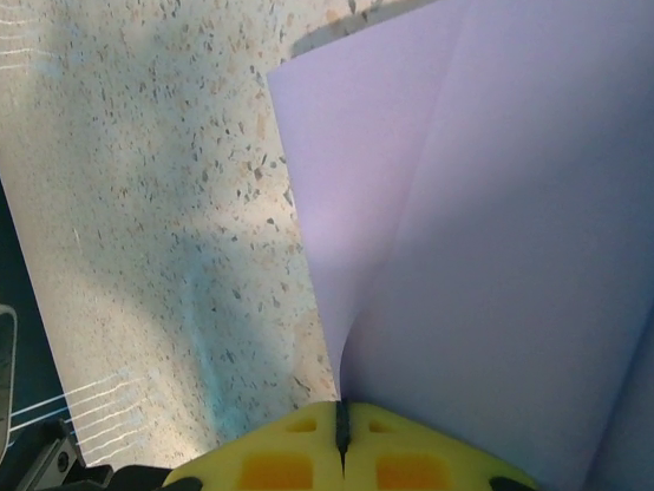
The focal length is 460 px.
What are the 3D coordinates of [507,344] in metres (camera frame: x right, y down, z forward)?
(0.026, 0.014, 0.065)

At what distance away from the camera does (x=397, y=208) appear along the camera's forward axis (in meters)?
0.077

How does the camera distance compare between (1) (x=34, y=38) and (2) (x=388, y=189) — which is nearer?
(2) (x=388, y=189)

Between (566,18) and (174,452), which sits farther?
(174,452)

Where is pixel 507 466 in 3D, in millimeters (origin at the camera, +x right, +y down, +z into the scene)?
(26, 32, 64)

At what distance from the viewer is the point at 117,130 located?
7.25 inches

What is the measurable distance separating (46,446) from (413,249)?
5.27 inches

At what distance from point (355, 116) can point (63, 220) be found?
0.299 metres

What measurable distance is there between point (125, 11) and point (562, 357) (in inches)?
6.28

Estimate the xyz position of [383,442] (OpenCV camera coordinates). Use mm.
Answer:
(9, 31, 72)

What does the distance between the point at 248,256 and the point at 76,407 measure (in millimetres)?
520

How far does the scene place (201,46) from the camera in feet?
0.389

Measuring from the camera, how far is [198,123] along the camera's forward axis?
129 mm

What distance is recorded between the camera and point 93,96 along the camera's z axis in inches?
7.78

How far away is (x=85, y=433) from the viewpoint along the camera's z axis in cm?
52.3

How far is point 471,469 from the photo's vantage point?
6.3cm

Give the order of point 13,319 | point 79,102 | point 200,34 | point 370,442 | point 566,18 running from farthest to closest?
point 79,102
point 200,34
point 13,319
point 370,442
point 566,18

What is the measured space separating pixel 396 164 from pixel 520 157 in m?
0.021

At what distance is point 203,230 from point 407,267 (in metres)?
0.085

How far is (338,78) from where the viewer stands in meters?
0.080

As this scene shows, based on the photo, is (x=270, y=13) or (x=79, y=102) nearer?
(x=270, y=13)

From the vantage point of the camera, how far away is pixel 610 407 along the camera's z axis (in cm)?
5.7

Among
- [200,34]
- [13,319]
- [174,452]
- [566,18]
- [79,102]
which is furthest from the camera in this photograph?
[174,452]
